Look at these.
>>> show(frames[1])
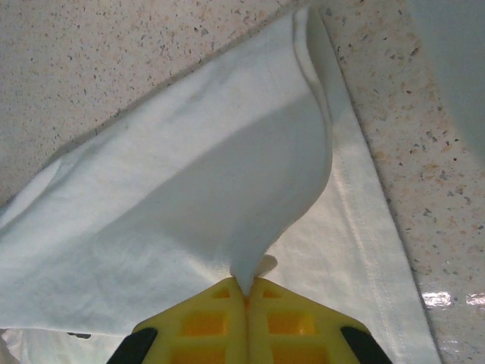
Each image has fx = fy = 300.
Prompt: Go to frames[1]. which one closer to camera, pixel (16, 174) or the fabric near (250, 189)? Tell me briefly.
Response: I'd say the fabric near (250, 189).

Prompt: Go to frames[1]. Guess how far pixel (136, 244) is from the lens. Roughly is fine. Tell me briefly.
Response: It's roughly 23cm from the lens.

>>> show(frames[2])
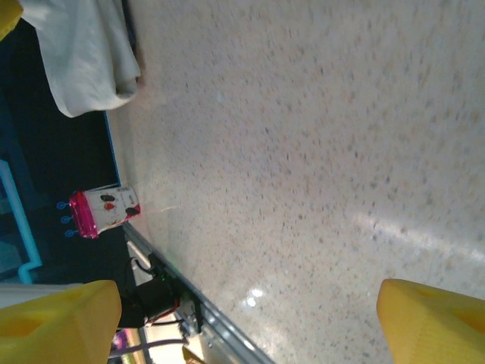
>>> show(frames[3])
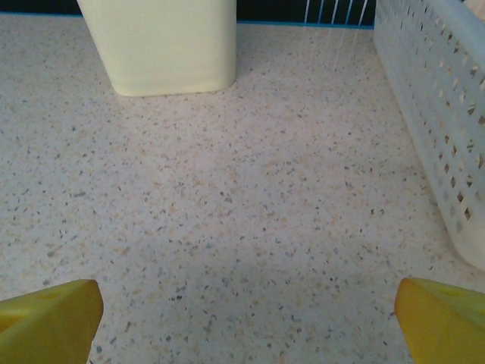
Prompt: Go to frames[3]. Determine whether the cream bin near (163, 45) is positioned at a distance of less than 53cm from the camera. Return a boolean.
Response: true

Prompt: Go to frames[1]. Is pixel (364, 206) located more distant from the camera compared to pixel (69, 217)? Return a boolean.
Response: false

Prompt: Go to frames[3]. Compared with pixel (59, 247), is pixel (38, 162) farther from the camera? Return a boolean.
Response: true

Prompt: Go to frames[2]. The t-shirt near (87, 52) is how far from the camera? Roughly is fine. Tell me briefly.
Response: Maybe 40cm.

